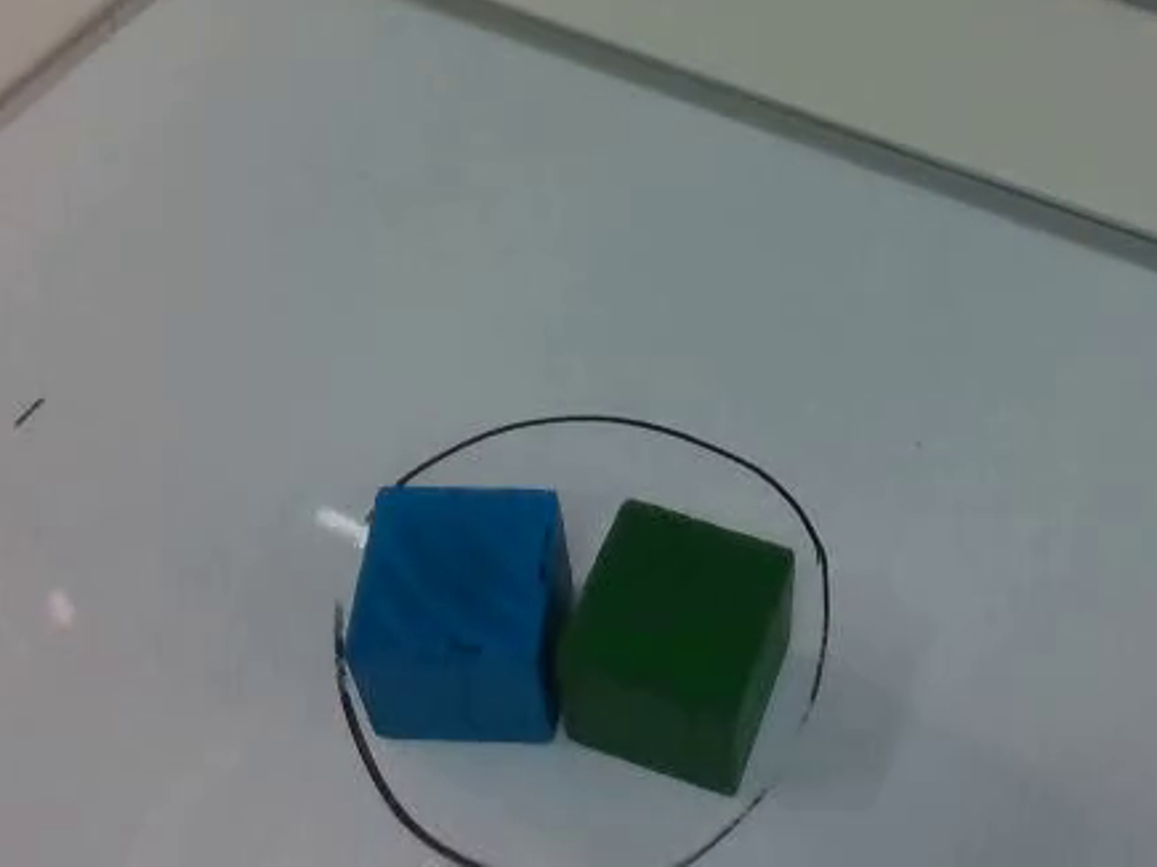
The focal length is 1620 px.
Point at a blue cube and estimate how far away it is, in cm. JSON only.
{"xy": [464, 589], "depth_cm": 41.4}
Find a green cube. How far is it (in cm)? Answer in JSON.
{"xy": [676, 634], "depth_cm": 40.4}
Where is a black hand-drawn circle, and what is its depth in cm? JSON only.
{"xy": [416, 828], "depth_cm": 42.7}
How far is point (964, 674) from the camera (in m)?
0.455
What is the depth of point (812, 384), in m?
0.523
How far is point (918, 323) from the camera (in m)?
0.540
